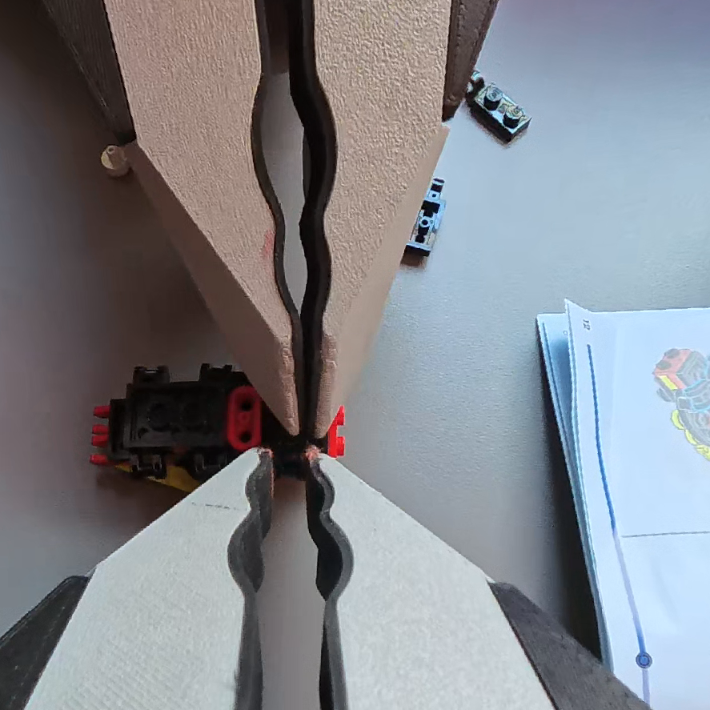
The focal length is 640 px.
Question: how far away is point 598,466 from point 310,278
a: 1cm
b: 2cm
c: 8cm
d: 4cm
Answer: c

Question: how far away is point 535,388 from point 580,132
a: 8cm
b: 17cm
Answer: a

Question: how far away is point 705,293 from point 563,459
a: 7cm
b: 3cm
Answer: a

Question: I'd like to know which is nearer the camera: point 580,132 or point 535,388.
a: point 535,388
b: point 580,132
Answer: a

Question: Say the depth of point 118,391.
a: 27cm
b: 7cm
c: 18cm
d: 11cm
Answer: c

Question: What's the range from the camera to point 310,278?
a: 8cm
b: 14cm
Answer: b

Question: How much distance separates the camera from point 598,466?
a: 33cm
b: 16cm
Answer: b

